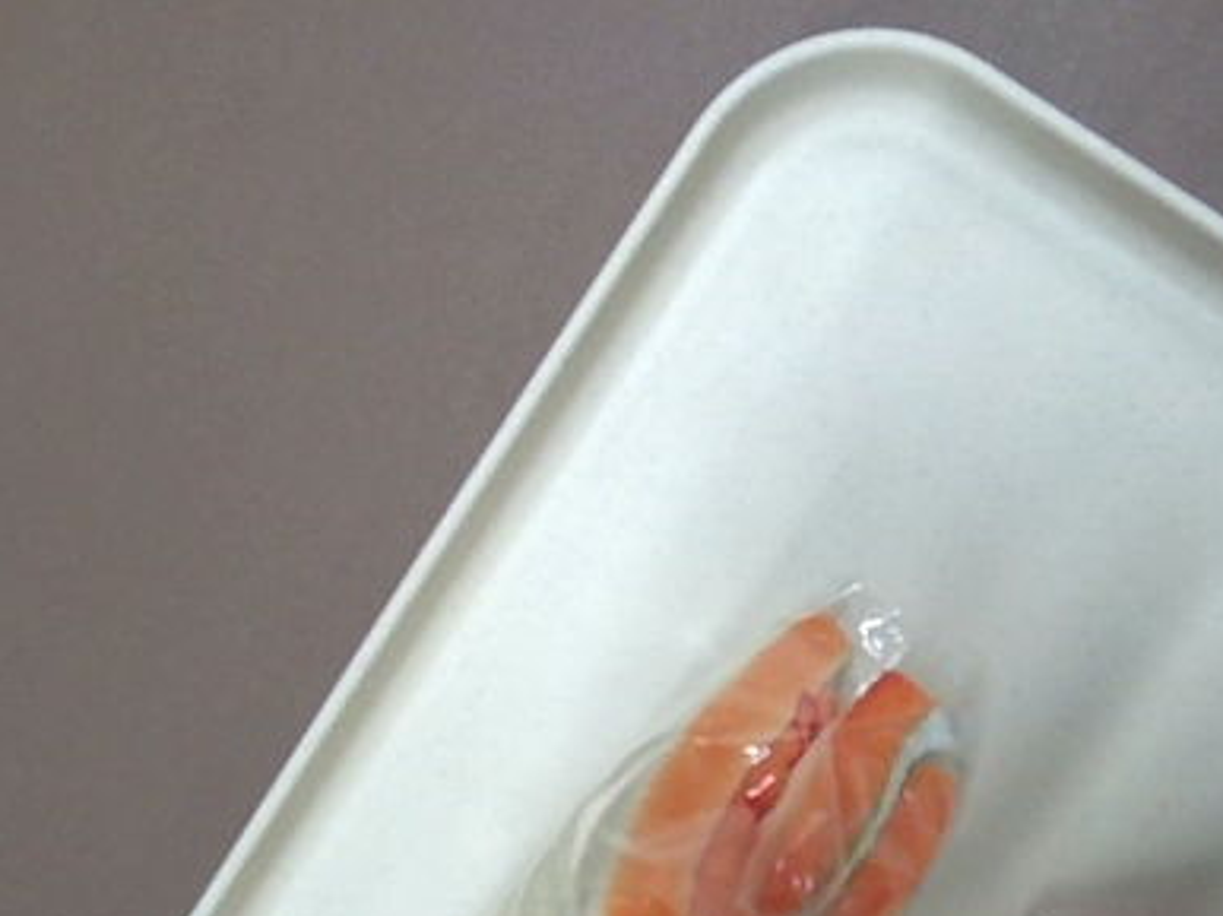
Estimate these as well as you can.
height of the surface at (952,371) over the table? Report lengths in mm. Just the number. 0
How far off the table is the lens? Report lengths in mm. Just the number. 217
